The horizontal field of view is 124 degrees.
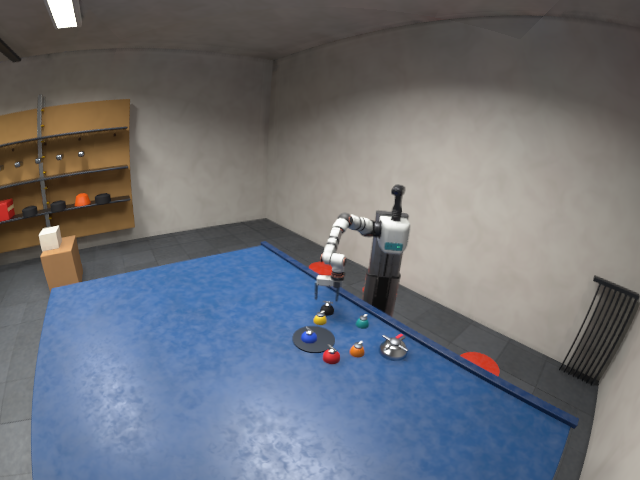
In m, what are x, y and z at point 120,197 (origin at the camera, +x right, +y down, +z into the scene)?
(-3.152, -0.671, 3.924)

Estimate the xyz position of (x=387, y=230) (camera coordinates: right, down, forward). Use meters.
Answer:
(0.409, -0.058, 1.764)

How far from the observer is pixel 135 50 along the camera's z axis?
358.3cm

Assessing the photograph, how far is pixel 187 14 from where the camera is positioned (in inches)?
105.44

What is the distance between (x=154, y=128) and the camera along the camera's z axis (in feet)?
14.175

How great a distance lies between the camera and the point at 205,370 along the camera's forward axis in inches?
42.27

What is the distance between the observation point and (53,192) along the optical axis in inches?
128.30

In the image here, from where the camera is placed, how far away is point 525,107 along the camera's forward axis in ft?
7.169

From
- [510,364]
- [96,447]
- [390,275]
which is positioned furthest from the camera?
[510,364]

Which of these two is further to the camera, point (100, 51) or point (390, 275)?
point (100, 51)

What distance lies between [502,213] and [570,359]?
1675 mm

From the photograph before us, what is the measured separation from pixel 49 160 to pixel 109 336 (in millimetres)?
4025

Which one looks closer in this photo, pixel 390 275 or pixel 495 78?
pixel 390 275

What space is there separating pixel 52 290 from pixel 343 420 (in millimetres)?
1935

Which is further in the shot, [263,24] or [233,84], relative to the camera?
[233,84]

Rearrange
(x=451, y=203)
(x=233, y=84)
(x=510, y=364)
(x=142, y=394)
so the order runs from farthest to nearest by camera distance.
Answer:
(x=233, y=84) > (x=451, y=203) > (x=510, y=364) > (x=142, y=394)

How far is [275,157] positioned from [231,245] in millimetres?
2068

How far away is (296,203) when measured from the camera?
540.0 cm

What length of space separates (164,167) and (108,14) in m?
2.894

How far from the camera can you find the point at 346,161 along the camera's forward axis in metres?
4.236

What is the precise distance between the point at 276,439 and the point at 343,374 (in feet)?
1.355

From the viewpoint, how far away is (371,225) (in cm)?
175.5

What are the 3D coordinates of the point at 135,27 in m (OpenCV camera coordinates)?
(-2.505, -2.885, 2.741)
